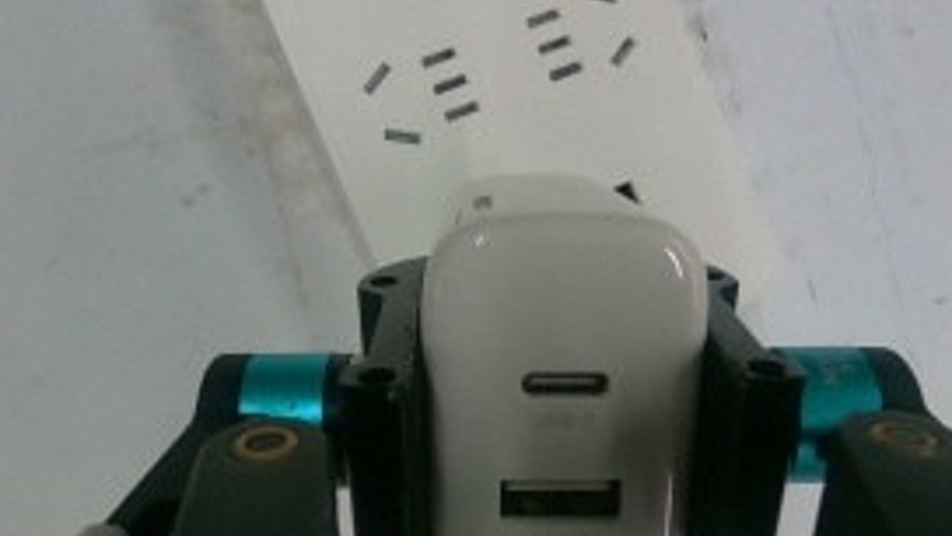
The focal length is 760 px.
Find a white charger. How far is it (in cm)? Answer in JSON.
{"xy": [561, 408], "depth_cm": 9.2}
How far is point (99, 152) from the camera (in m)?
0.18
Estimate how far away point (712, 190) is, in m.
0.17
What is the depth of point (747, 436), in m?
0.08
